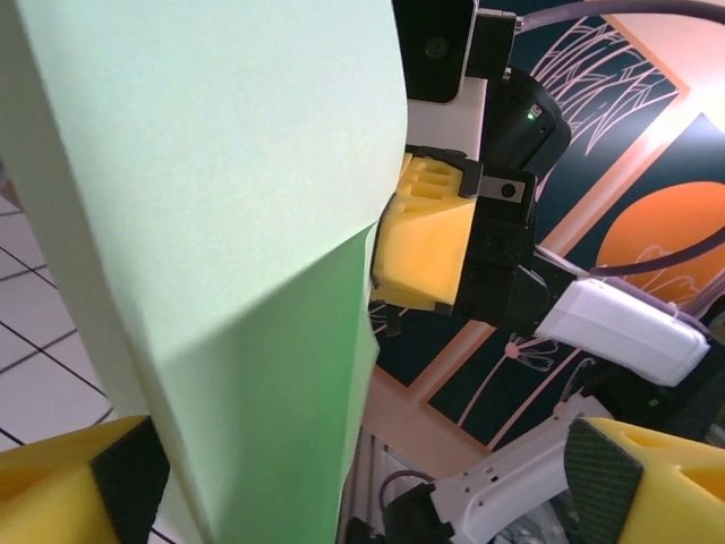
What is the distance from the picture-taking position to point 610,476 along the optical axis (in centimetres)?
7.7

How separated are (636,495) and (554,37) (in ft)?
2.305

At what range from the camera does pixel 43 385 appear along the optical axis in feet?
1.470

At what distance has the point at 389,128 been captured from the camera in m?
0.111

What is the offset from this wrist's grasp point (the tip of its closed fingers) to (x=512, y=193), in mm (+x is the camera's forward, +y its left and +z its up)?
(101, -65, 70)

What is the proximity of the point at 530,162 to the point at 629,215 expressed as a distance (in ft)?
1.653

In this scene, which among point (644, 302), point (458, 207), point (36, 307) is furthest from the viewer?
point (36, 307)

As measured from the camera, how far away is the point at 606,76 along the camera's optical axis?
628 mm

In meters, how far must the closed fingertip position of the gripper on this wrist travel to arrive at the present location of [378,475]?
0.681

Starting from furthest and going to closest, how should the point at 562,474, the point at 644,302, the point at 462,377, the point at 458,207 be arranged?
the point at 462,377 → the point at 562,474 → the point at 644,302 → the point at 458,207

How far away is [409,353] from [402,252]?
0.656 metres

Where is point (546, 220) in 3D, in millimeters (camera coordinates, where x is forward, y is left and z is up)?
(682, -284, 83)

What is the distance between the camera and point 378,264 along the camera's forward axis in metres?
0.121

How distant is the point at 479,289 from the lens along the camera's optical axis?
192 mm

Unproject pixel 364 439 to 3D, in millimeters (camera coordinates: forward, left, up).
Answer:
(768, -7, -282)

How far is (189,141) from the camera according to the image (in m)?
0.064

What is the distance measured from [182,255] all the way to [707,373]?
0.448 meters

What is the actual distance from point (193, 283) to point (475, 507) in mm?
446

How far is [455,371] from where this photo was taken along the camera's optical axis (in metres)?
0.762

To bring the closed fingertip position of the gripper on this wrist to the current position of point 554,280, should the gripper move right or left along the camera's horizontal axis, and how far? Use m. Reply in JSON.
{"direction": "right", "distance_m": 0.129}

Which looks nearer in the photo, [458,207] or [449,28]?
[458,207]

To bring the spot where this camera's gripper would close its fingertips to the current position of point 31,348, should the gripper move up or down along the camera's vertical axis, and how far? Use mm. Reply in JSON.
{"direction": "down", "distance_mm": 44}

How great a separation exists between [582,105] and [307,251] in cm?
68.4

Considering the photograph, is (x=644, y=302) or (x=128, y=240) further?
(x=644, y=302)

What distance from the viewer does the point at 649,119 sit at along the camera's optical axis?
0.636 metres

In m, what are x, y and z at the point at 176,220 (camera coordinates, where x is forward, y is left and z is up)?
(0.066, 0.027, 0.008)

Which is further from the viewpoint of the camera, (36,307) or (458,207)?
(36,307)
